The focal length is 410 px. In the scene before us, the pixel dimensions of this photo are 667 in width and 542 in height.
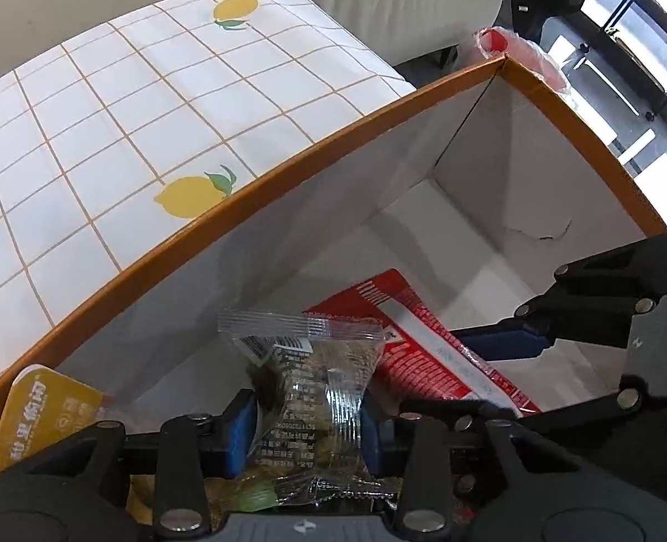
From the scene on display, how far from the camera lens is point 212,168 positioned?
239mm

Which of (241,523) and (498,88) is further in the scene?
(498,88)

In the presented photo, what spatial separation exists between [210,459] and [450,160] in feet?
0.723

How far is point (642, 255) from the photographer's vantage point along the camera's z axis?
129mm

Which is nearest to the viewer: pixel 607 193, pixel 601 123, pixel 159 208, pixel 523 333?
pixel 523 333

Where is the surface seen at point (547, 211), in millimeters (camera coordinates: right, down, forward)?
(123, -36, 212)

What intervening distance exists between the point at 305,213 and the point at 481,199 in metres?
0.142

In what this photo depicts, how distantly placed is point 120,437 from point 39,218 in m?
0.192

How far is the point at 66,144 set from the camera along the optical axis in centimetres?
22.6

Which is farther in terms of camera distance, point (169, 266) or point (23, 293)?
point (23, 293)

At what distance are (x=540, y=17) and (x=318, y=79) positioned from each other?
97.9cm

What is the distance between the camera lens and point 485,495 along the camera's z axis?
0.248 ft

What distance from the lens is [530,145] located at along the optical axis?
19.8cm

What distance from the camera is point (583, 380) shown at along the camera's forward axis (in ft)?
0.783

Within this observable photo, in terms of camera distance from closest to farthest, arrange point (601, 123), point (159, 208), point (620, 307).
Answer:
1. point (620, 307)
2. point (159, 208)
3. point (601, 123)

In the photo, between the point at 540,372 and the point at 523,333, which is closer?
the point at 523,333

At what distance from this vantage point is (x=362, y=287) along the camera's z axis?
215 millimetres

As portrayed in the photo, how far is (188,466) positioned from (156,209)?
0.182 m

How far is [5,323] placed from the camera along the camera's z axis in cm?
17.3

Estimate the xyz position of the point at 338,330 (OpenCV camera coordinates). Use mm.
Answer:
(2, 21, 142)

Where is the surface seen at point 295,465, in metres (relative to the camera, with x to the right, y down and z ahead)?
(-0.011, 0.060, 0.118)

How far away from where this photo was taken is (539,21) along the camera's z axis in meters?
0.877

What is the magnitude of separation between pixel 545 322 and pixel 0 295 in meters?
0.278
